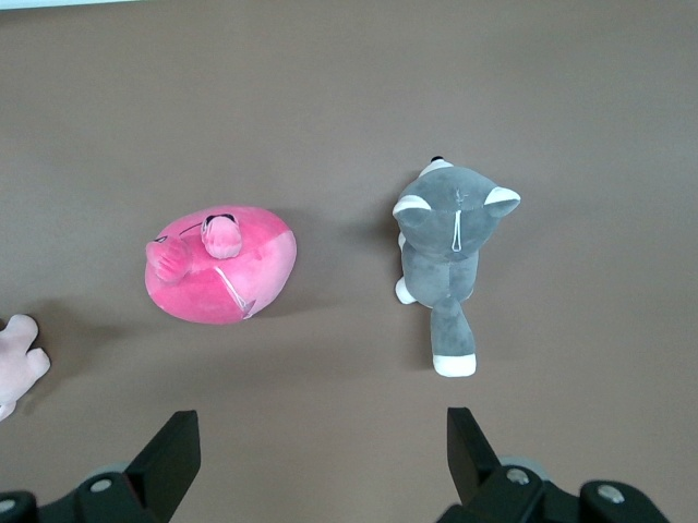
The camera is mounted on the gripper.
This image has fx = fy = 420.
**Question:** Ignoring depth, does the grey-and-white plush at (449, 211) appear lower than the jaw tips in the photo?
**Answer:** No.

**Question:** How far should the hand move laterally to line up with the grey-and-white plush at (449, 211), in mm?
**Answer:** 120 mm to the right to line up with the grey-and-white plush at (449, 211).

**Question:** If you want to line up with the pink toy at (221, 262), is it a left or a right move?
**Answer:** Left, no doubt.

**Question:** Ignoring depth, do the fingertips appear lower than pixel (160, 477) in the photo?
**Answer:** No.

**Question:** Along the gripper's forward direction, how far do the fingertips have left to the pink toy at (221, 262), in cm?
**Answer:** Estimated 30.2 cm.

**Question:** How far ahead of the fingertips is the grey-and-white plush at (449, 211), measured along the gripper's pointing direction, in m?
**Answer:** Roughly 0.303 m.

